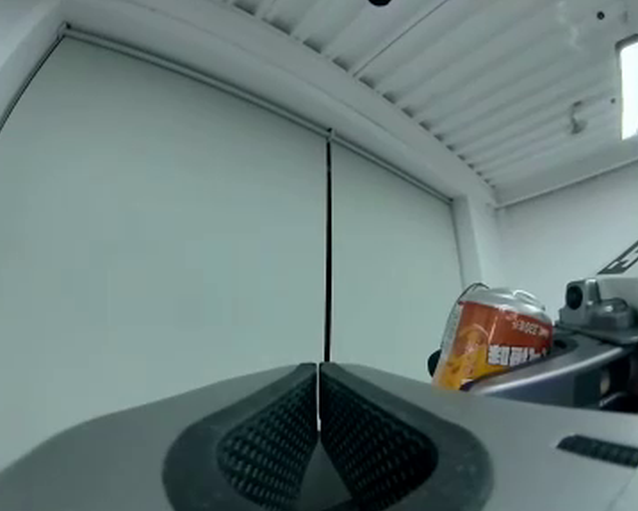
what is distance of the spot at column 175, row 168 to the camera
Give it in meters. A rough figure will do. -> 1.05 meters
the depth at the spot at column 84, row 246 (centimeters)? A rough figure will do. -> 80 centimeters
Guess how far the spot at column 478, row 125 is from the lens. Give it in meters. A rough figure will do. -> 1.90 meters
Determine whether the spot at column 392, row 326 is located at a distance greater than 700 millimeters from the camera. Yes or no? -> yes
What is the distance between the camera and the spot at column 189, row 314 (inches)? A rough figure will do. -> 39 inches
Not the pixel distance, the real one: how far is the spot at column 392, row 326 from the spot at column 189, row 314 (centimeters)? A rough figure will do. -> 122 centimeters
